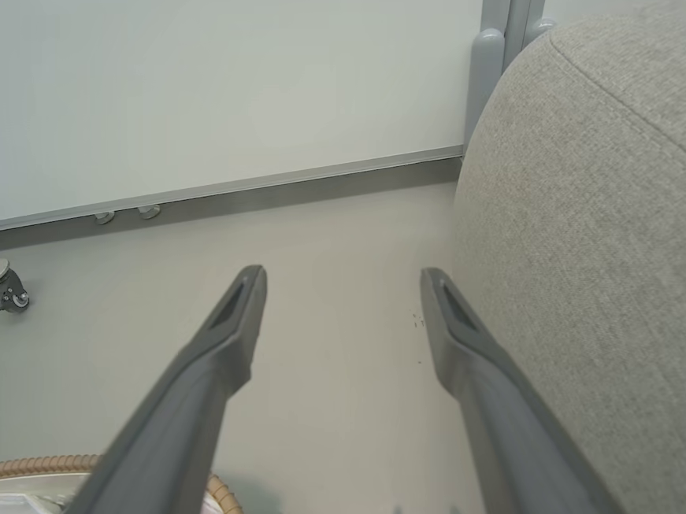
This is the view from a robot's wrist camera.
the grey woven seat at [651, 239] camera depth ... 5.5 inches
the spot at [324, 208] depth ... 25.0 inches
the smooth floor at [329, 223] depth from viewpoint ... 23.9 inches
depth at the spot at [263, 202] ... 26.3 inches
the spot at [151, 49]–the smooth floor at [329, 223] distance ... 13.0 inches
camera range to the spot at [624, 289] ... 5.8 inches
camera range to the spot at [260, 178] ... 23.3 inches
